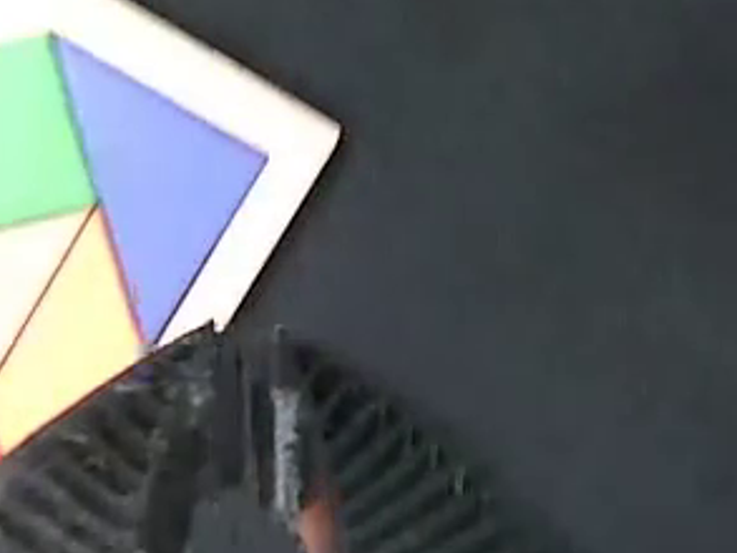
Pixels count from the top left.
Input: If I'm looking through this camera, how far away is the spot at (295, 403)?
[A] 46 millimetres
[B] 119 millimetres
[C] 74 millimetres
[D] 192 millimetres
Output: B
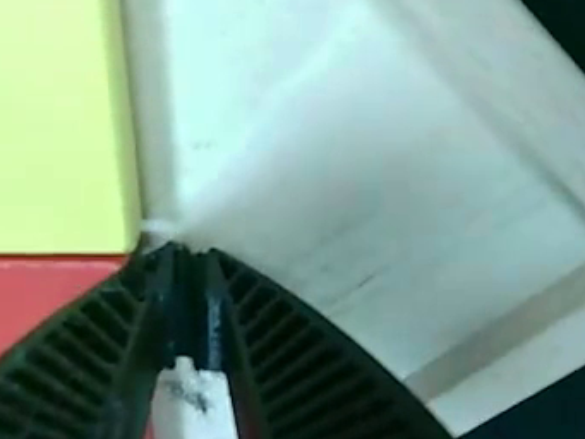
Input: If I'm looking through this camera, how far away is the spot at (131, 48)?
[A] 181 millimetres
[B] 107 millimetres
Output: B
